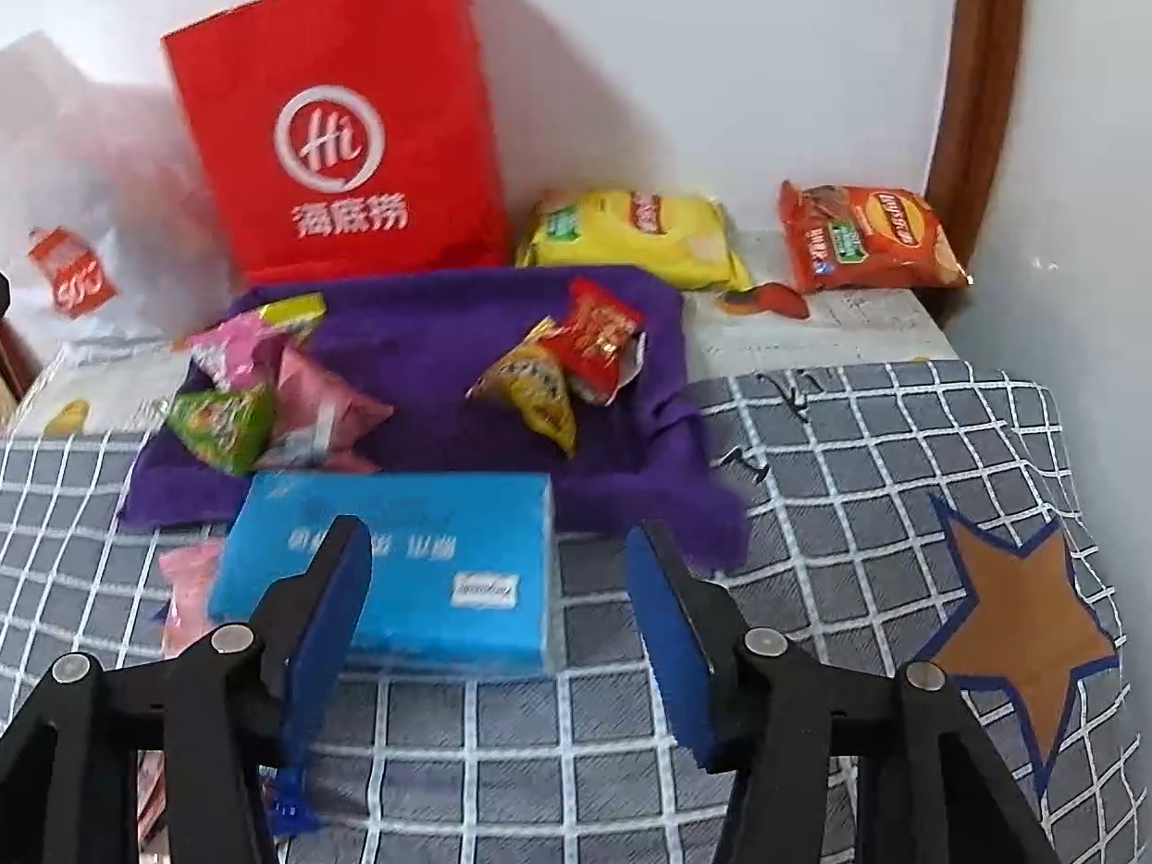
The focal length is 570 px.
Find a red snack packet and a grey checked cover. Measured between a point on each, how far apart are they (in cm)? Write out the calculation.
Red snack packet: pixel (596, 350), depth ≈ 34.2 cm
Grey checked cover: pixel (493, 817), depth ≈ 19.1 cm
Gap in the image plane ≈ 21.4 cm
Depth gap = 34.2 − 19.1 = 15.1 cm
Distance = √(gap in the image plane² + depth gap²) = √(21.4² + 15.1²) = 26.2 cm
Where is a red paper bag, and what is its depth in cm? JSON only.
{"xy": [339, 111], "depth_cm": 35.5}
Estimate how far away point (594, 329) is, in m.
0.35
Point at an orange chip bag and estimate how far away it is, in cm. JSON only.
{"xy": [858, 237], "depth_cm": 41.8}
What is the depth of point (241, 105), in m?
0.35
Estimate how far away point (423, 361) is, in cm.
41.0
